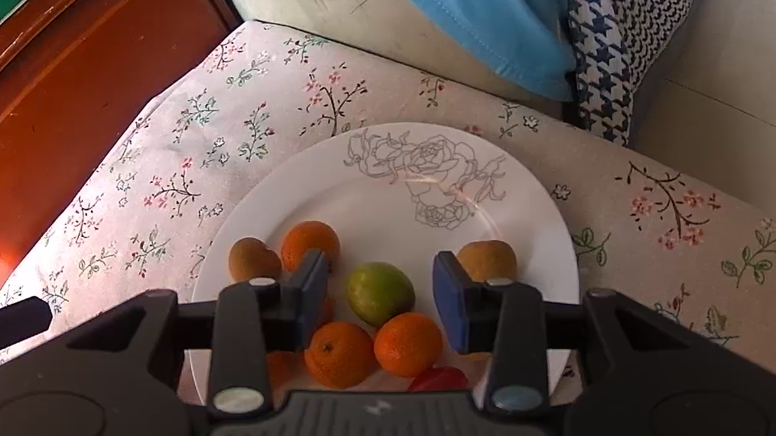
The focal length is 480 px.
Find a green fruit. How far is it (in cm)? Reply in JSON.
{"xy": [381, 292], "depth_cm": 20.2}
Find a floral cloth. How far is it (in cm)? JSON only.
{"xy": [763, 289], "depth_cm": 15.8}
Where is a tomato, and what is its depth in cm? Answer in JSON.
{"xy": [445, 378], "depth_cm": 17.5}
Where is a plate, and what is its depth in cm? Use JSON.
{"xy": [402, 192], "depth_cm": 25.9}
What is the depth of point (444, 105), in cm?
28.5
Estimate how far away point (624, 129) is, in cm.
33.9
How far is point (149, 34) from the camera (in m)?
0.40
